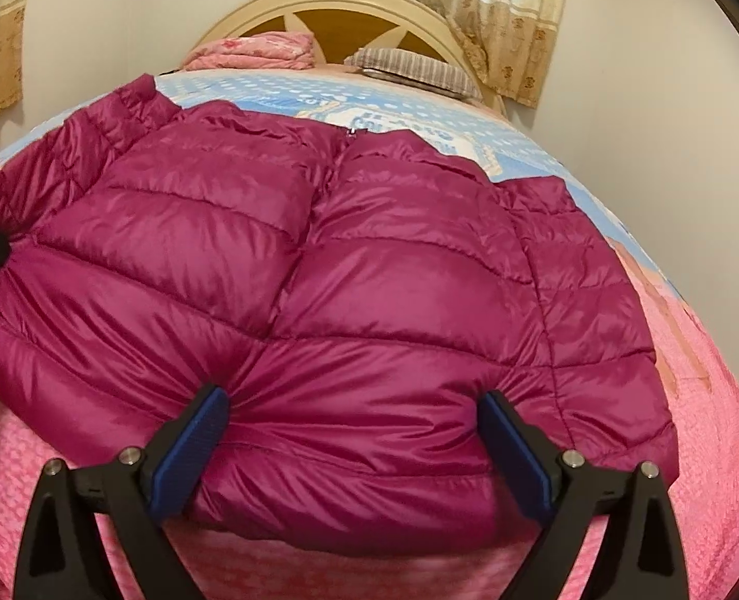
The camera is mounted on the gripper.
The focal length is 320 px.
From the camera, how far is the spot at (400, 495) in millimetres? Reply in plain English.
From the viewpoint of this photo, the spot at (400, 495) is 80mm away.

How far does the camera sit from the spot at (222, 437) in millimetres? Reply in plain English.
From the viewpoint of this photo, the spot at (222, 437) is 91mm away.

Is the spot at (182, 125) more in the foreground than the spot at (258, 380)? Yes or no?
No

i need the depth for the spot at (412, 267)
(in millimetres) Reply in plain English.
The estimated depth of the spot at (412, 267) from the camera is 123mm.

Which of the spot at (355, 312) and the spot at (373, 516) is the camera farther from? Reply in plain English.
Of the two, the spot at (355, 312) and the spot at (373, 516), the farther is the spot at (355, 312).

